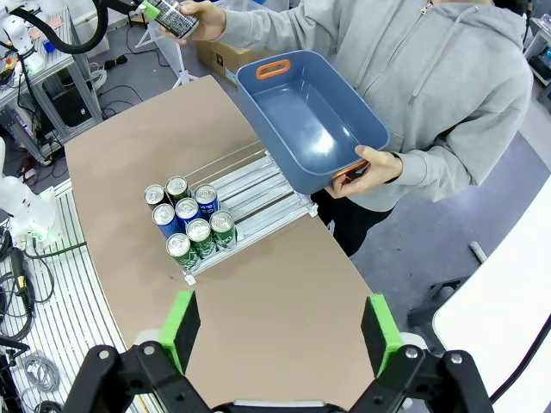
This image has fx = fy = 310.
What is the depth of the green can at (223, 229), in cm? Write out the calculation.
True span ≈ 4.8 cm
Endpoints: (213, 232), (234, 226)
Span in the image = √((234 − 213)² + (232 − 226)²) = 22 px
Depth = focal length × true span / span in the image = 310 × 4.8 / 22 = 67.6 cm
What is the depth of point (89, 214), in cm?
79.2
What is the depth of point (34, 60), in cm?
121.6
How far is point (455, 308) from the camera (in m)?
0.727
